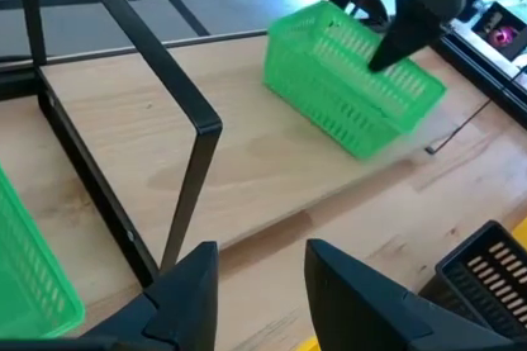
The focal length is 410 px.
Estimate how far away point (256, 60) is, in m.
0.426
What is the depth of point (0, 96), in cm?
34.8
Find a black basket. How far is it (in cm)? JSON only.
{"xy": [490, 284], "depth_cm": 38.8}
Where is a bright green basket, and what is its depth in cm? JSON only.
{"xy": [366, 107], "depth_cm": 34.9}
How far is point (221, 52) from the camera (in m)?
0.415
